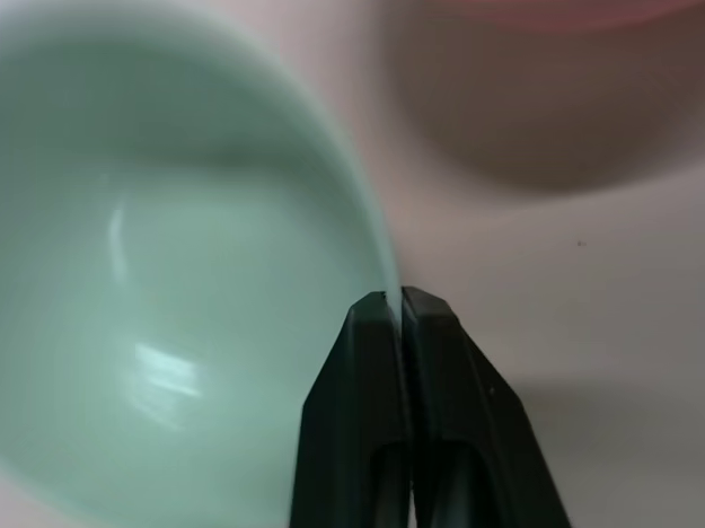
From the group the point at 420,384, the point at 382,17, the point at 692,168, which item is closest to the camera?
the point at 420,384

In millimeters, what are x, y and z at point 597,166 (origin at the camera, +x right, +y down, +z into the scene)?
(72, -29, 129)

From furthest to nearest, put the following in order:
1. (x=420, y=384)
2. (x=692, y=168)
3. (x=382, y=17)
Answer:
1. (x=382, y=17)
2. (x=692, y=168)
3. (x=420, y=384)

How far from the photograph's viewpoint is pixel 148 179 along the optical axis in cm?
12.9

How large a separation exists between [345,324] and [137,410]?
9.4cm

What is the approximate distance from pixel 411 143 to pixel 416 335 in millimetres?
102

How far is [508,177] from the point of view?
143mm

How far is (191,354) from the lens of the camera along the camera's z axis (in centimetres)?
13.8

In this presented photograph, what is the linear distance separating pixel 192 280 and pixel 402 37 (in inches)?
4.44

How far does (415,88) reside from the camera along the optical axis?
0.158 meters

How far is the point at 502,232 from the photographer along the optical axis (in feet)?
0.471

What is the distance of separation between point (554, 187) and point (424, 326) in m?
0.087

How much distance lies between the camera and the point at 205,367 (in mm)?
137

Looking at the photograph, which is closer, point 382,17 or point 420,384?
point 420,384

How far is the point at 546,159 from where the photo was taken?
13.7 centimetres

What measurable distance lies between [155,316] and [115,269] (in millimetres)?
19

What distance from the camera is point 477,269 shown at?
14.7 cm

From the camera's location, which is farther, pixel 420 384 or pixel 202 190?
pixel 202 190

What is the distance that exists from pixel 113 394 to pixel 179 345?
25 mm

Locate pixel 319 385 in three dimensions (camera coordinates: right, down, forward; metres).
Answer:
(-0.005, 0.019, 0.068)

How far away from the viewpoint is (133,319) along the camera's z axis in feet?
0.455

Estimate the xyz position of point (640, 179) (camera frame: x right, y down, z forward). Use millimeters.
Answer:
(81, -24, 124)
